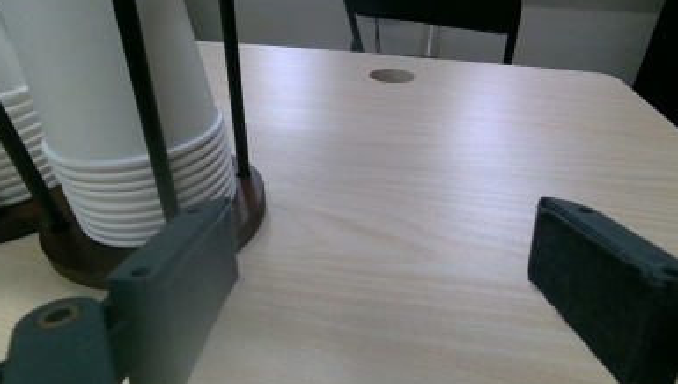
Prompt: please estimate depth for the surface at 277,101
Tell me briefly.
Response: That's 14 in.

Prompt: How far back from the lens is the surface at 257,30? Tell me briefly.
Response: Depth: 60 in.

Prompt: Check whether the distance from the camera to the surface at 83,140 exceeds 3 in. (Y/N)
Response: Y

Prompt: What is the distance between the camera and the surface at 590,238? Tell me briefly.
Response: Roughly 3 in from the viewpoint.

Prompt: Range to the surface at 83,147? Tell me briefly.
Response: The depth is 6 in.

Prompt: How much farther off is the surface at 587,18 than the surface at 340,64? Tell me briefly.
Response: By about 31 in.

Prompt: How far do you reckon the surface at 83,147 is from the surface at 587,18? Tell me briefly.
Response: Approximately 60 in.

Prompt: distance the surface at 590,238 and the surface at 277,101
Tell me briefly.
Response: Best guess: 12 in.

